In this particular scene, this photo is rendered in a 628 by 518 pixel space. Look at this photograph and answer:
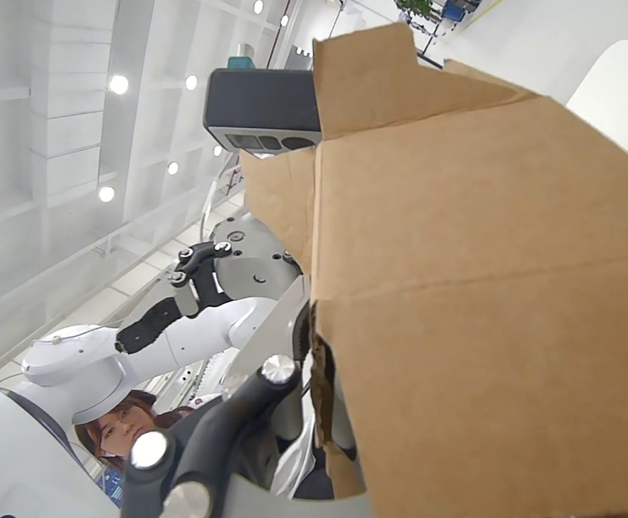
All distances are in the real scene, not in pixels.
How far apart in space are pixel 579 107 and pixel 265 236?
0.439 metres

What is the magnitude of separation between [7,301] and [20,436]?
501.2cm

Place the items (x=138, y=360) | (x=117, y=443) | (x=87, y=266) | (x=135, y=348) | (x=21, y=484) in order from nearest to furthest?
(x=135, y=348), (x=21, y=484), (x=138, y=360), (x=117, y=443), (x=87, y=266)

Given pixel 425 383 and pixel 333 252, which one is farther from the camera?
pixel 333 252

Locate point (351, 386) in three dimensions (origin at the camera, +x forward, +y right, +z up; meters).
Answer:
(0.064, 0.007, -0.024)

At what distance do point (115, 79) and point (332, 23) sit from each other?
12.106 feet

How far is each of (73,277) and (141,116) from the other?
95.54 inches

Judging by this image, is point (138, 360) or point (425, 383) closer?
point (425, 383)

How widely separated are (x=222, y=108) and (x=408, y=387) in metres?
0.152

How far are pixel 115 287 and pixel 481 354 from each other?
6130mm

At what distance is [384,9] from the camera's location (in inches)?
212.22

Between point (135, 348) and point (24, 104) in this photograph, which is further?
point (24, 104)

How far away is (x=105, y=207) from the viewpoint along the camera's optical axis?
497.0 centimetres

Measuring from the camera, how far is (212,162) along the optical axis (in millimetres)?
6547

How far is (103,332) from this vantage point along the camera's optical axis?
51.4 centimetres

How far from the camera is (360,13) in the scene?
5.581m

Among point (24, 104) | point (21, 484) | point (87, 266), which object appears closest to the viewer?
point (21, 484)

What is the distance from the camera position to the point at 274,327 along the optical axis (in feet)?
0.336

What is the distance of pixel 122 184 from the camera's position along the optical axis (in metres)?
5.014

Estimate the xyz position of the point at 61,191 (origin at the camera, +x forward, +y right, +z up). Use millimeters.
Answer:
(4422, -3228, 881)

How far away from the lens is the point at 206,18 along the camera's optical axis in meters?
4.910

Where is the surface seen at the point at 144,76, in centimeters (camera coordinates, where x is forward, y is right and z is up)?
(451.9, -221.9, 241.4)

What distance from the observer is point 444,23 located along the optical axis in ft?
15.702
